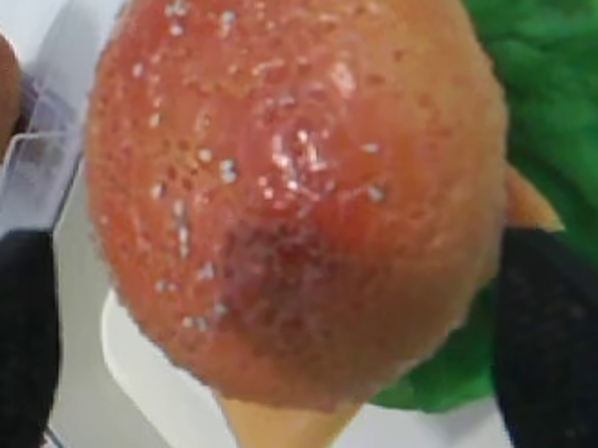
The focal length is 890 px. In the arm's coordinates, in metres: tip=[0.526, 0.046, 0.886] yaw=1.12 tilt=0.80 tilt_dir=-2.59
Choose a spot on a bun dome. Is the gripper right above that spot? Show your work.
Bun dome: pixel (291, 152)
Spot straight below the gripper: (283, 284)
Gap right in the picture ≈ 0.002 m
Gap up in the picture ≈ 0.019 m
Picture right, in the arm's axes = (cos(yaw), sin(yaw)) = (cos(1.12), sin(1.12)) = (0.436, 0.900)
Picture up, in the arm's axes = (-sin(yaw), cos(yaw)) = (-0.900, 0.436)
Move = gap right * picture right + gap up * picture up = 0.002 * (0.436, 0.900) + 0.019 * (-0.900, 0.436) = (-0.016, 0.010) m
Target = tip + move = (0.526, 0.046) + (-0.016, 0.010) = (0.510, 0.056) m
Distance to move = sqrt((-0.016)^2 + 0.010^2) = 0.019 m
Lined up (within 0.02 m)? 0.019 < 0.02, so yes
